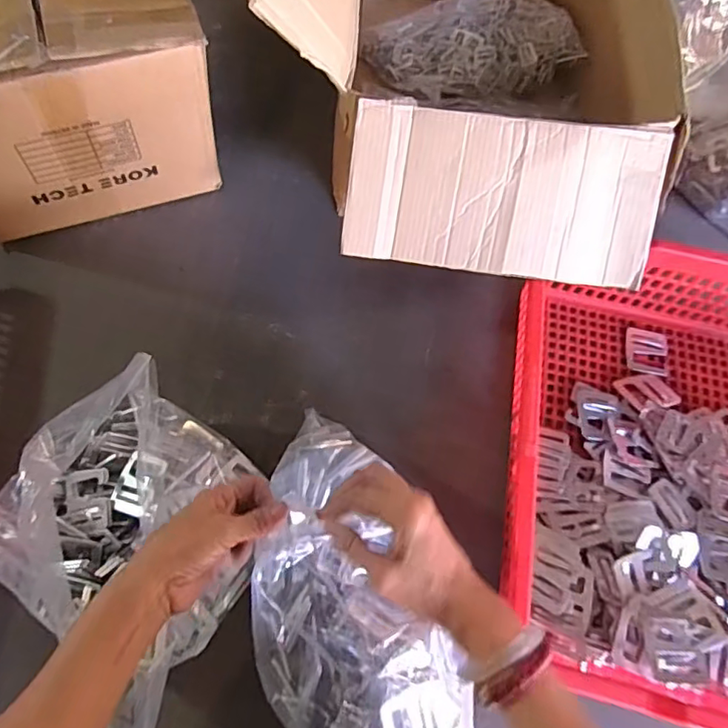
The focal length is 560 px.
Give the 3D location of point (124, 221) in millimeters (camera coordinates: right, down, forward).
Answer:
(-358, -214, 773)

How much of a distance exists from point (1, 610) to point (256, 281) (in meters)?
0.470

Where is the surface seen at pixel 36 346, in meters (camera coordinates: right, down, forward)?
(-0.430, -0.024, 0.690)

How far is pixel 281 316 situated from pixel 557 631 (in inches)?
17.93

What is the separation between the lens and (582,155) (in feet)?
2.075

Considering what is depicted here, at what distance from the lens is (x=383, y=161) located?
0.628 m

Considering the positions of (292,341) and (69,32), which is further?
(292,341)

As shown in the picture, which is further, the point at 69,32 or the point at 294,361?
the point at 294,361

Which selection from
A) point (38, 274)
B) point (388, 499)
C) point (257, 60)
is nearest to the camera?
point (388, 499)

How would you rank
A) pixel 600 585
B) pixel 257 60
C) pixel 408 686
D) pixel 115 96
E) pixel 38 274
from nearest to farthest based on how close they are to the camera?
pixel 408 686 < pixel 115 96 < pixel 600 585 < pixel 38 274 < pixel 257 60

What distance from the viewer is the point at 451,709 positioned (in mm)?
543

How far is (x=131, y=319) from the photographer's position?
2.307ft

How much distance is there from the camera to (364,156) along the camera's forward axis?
624 mm

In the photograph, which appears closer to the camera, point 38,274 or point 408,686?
point 408,686

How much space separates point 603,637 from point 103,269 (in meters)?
0.723

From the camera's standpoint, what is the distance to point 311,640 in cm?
55.6

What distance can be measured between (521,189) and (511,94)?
1.270 ft

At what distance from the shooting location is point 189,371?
2.280ft

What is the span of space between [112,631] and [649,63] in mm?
864

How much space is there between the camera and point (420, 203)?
65.0 cm

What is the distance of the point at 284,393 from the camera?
72.9 cm

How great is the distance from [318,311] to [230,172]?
0.909ft

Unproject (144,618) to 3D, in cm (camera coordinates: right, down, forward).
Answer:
(-15.3, 17.1, 40.2)
